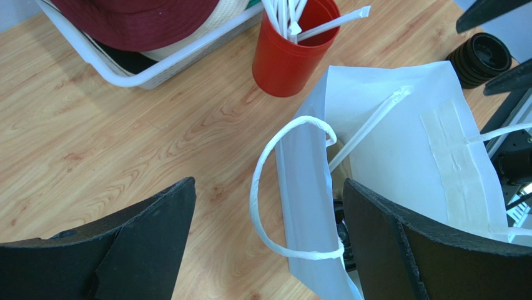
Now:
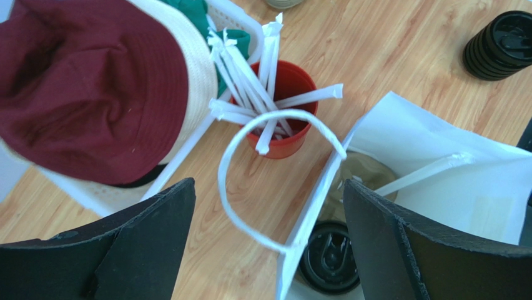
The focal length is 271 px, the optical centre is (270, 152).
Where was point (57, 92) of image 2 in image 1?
out of view
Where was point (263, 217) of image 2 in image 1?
[249, 143]
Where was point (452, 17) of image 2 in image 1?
[440, 33]
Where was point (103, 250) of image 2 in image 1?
on the gripper
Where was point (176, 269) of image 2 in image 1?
on the gripper
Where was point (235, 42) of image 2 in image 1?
out of view
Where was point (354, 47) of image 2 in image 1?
[362, 29]
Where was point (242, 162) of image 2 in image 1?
[242, 89]
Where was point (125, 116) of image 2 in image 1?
out of view
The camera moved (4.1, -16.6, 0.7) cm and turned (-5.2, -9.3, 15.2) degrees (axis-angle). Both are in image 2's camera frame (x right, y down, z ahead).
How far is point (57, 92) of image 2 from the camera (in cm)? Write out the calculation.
In image 1: out of view, so can't triangulate
Depth by eye ≈ 24.9 cm
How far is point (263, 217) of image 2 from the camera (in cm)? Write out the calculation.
In image 1: (249, 143)
Lens distortion: small
Without the rotation = (249, 143) rotated by (5.2, 9.3, -15.2) degrees = (288, 119)
Shift in y = 119 − 217 = -98 px
Pixels from centre = 119 − 152 = -33 px
Depth = (focal length × move down − pixels from centre × move ahead) ÷ shift = (271 × (-16.6) − (-33) × 0.7) ÷ (-98) = (-4498.6 − (-23.1)) ÷ (-98) = -4475.5 ÷ (-98) = 45.7 cm
